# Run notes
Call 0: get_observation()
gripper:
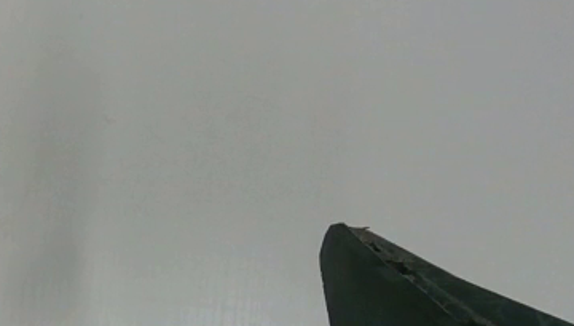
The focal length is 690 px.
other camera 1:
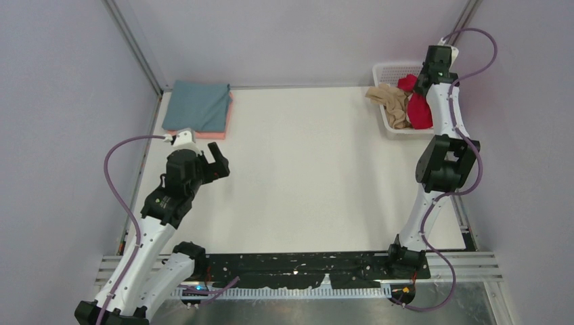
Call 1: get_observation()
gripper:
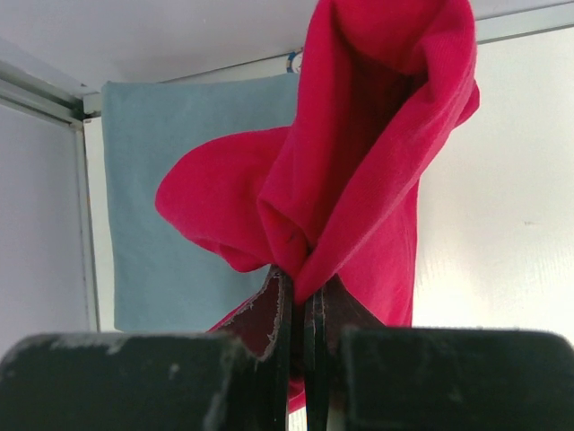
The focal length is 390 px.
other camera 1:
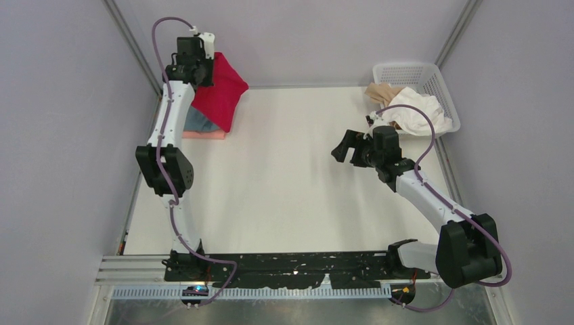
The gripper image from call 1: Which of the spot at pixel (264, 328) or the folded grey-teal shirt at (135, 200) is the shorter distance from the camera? Closer: the spot at pixel (264, 328)
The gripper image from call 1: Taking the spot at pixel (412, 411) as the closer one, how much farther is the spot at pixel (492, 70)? by 325 millimetres
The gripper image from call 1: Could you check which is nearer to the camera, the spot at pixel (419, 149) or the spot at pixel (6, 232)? The spot at pixel (419, 149) is the nearer one.
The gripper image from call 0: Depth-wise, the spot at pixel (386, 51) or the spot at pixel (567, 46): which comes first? The spot at pixel (386, 51), it seems.
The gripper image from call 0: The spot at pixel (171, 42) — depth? About 363 millimetres.
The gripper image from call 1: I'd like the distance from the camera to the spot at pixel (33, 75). Roughly 401 millimetres.
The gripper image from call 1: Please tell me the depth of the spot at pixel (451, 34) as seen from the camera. 96 millimetres, roughly.
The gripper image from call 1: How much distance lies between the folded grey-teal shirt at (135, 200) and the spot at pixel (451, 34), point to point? Somewhere around 317 millimetres.
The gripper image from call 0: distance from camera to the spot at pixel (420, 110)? Looks like 429 millimetres.
